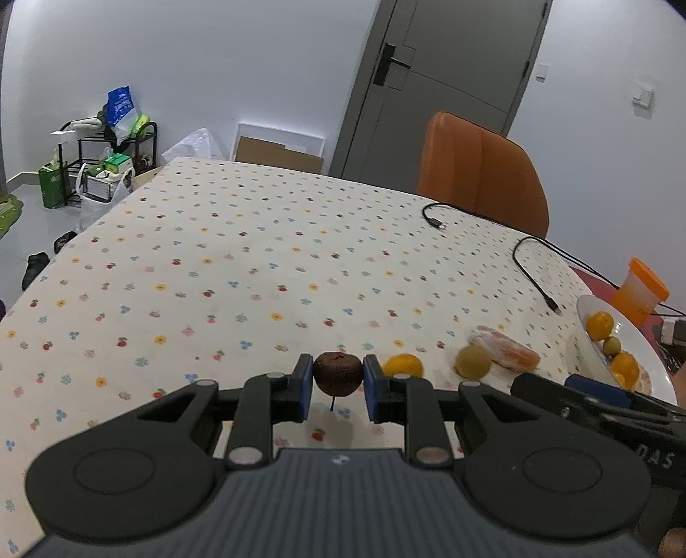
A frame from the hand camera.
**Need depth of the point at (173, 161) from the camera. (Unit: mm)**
Its depth is about 400mm.

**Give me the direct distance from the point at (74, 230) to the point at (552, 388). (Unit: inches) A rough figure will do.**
Around 75in.

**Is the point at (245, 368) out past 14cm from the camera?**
yes

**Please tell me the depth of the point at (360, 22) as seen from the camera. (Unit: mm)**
Estimated at 1138mm.

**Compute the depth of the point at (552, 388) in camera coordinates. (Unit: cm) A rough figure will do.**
The point at (552, 388) sits about 13cm away.

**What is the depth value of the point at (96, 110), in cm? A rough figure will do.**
124cm or so.

